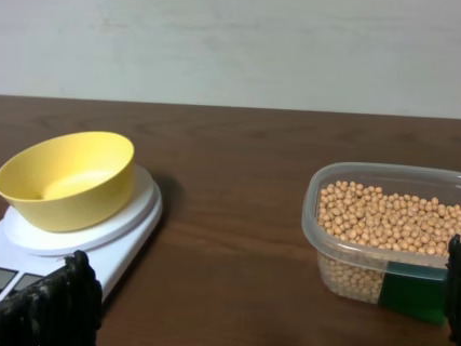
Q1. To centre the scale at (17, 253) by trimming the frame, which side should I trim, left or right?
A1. right

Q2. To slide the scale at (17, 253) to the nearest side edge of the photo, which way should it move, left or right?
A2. left

